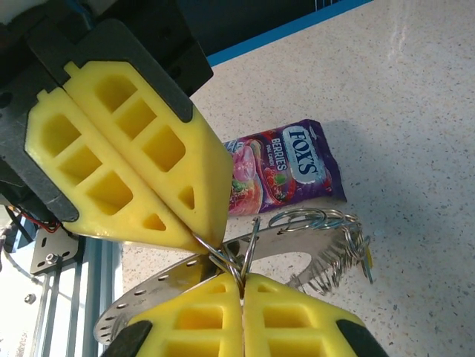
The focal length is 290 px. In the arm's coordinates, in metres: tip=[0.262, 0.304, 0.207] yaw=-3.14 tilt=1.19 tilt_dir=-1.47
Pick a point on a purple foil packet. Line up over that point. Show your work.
Purple foil packet: at (286, 165)
Going straight down, the gripper lands at: (242, 289)
Gap right in the picture ≈ 0.015 m
Gap up in the picture ≈ 0.201 m
Picture right, in the arm's axes = (cos(yaw), sin(yaw)) = (cos(-3.14), sin(-3.14)) = (-1.000, -0.002)
Picture up, in the arm's axes = (-sin(yaw), cos(yaw)) = (0.002, -1.000)
Move = gap right × picture right + gap up × picture up = 0.015 × (-1.000, -0.002) + 0.201 × (0.002, -1.000) = (-0.015, -0.201) m
New position = tip + move = (0.262, 0.304) + (-0.015, -0.201) = (0.247, 0.103) m
Distance to move = √((-0.015)² + (-0.201)²) = 0.202 m
Already lined up (within 0.02 m)? 0.202 ≥ 0.02, so no
